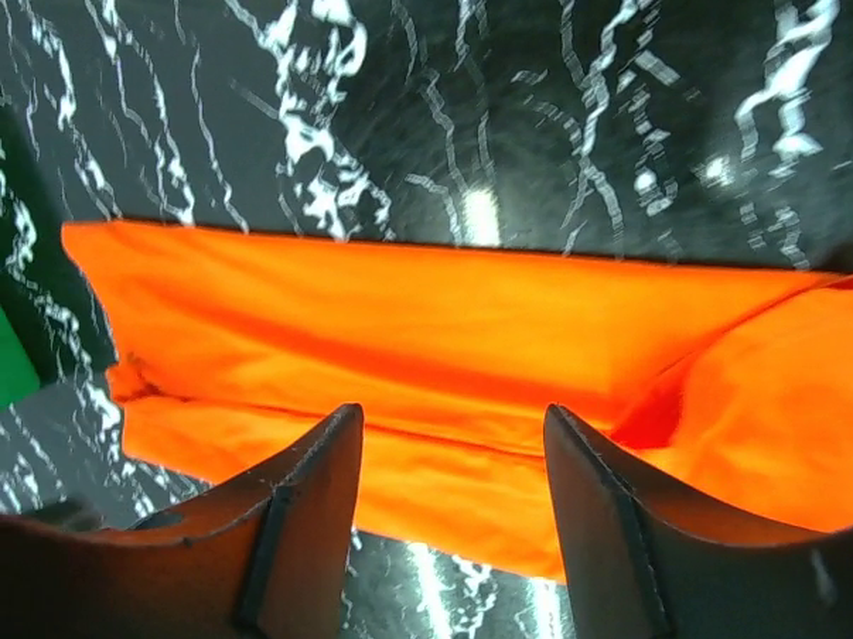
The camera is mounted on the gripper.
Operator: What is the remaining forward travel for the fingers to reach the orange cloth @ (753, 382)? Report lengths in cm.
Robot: I'd say 6.8 centimeters.
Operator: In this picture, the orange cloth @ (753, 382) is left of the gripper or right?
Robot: I'm going with right.
